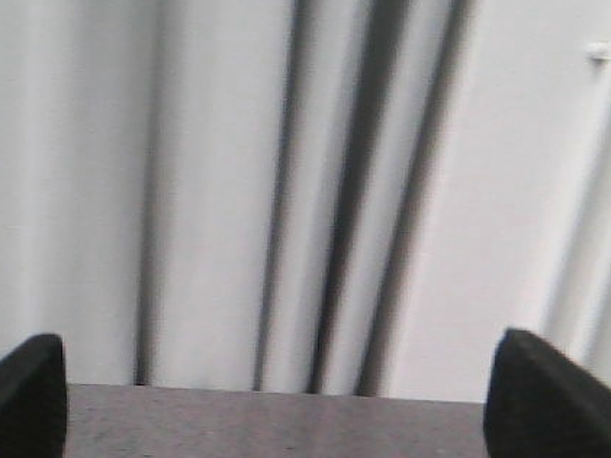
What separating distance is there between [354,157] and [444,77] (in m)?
0.11

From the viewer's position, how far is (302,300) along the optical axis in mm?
655

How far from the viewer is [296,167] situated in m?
0.62

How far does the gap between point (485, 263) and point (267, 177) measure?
0.22 m

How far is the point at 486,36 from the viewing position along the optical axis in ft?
1.97

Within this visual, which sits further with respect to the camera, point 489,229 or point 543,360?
point 489,229

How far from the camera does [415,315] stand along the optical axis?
678 mm

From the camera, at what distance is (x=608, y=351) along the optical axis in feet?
2.33

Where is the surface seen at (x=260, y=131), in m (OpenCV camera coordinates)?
(-0.038, -0.083, 0.598)

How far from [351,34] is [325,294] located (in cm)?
24.5

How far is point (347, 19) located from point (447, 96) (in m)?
0.12

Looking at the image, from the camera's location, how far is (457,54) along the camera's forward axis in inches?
24.16

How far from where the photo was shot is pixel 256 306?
649 mm

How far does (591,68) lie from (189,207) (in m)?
0.37

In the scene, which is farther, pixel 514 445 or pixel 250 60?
pixel 250 60

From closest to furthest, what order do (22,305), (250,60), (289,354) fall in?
(250,60), (22,305), (289,354)

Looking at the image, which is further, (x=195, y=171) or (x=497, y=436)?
(x=195, y=171)

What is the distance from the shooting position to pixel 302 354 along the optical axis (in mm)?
678

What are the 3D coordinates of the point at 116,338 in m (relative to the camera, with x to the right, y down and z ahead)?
(-0.169, 0.098, 0.642)

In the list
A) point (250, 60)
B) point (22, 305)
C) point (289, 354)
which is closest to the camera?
point (250, 60)

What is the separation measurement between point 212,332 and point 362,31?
0.30 meters

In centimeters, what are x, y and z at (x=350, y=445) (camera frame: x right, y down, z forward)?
(3.8, 18.5, 62.3)

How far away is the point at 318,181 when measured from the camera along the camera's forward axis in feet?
2.03
